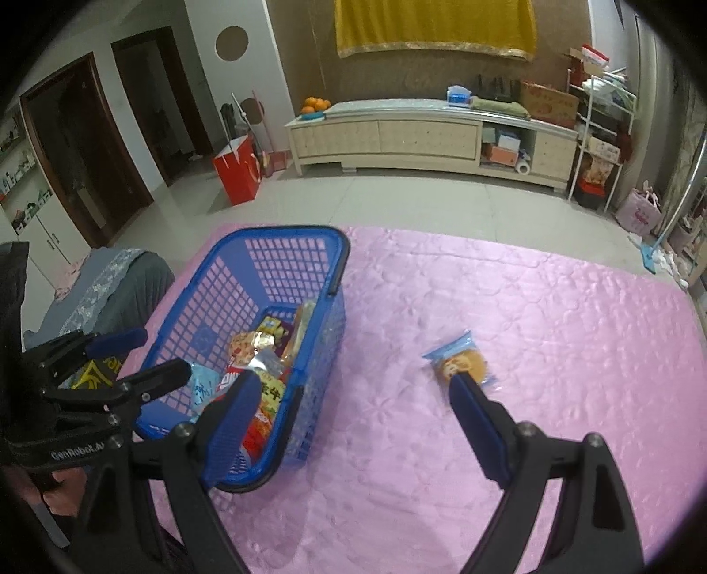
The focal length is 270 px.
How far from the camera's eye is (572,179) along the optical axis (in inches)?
41.90

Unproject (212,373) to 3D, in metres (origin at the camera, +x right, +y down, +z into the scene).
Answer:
(-0.162, 0.084, 0.270)

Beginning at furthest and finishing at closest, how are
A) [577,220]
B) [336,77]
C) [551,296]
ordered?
[336,77] → [577,220] → [551,296]

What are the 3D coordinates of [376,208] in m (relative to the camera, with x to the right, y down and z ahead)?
(0.104, -0.442, 1.260)

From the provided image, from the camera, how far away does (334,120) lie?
1.26 m

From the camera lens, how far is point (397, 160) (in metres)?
1.38

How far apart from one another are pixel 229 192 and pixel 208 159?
1661 millimetres

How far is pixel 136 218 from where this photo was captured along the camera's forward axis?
198.1 centimetres

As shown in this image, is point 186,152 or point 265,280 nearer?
point 265,280

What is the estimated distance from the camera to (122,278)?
563 mm

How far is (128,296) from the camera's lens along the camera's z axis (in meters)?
0.55

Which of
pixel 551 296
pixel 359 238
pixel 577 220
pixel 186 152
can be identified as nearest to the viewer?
pixel 551 296

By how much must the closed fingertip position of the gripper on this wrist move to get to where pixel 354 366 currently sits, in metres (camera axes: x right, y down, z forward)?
(-0.001, 0.043, 0.188)

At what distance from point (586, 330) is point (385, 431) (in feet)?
1.03

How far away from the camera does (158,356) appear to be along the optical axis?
221 mm

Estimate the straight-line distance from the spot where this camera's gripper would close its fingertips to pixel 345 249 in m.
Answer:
0.16

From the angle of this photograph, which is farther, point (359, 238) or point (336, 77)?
point (336, 77)

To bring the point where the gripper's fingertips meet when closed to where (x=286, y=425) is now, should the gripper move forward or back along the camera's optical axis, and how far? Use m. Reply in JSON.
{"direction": "forward", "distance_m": 0.035}

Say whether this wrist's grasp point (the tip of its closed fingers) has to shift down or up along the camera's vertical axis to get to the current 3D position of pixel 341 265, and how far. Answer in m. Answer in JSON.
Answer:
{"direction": "up", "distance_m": 0.068}

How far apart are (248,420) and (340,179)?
62.83 inches

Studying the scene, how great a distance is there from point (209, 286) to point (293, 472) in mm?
237

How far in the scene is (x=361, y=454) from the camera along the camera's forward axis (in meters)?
0.25

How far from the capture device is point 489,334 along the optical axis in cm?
31.3

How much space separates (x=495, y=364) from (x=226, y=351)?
34.1 centimetres

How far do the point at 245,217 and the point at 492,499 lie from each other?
160.5 centimetres

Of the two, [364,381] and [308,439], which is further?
[364,381]

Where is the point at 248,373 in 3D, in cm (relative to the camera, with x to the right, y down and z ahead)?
(-4.5, 3.1, 10.5)
